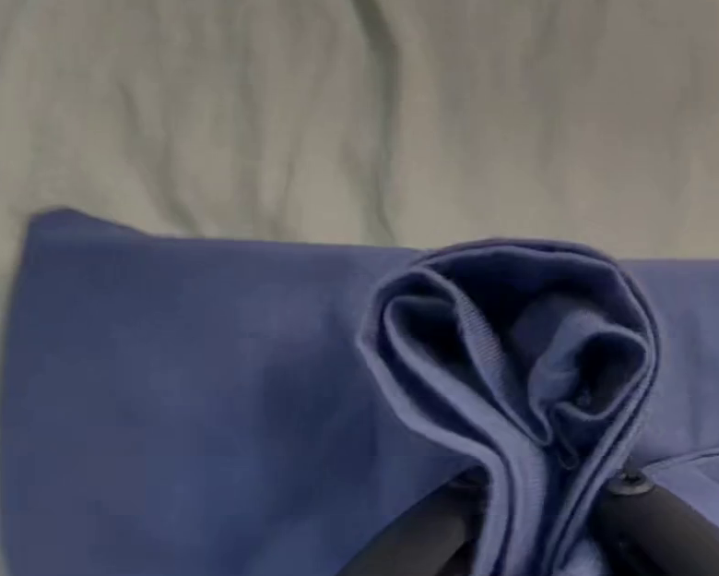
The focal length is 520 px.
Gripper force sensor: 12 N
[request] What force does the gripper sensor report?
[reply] 12 N
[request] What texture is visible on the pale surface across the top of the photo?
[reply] Soft wrinkles and creases
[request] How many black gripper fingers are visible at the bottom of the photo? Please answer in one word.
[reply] Two
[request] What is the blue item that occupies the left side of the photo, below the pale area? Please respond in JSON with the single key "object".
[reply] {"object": "piece of fabric, possibly a garment"}
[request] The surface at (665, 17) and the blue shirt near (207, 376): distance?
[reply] 24.9 cm
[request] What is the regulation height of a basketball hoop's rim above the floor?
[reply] The rim of a regulation basketball hoop is 10 feet (about 3.05 metres) above the floor.
